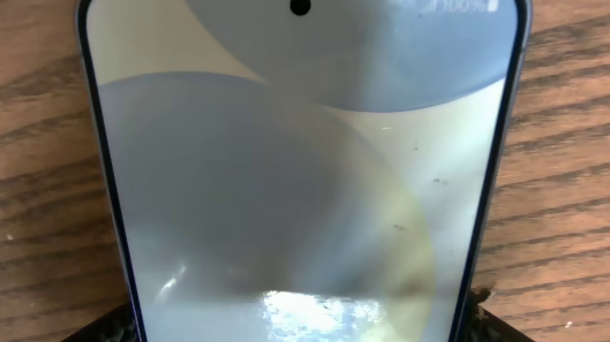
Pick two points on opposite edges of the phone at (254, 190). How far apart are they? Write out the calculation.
Real size ≈ 7.5 cm
Edges: (107, 190), (490, 190)
Size in pixels = 490 - 107 = 383 px
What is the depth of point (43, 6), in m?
0.068
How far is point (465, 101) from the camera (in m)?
0.066
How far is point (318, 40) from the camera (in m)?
0.061
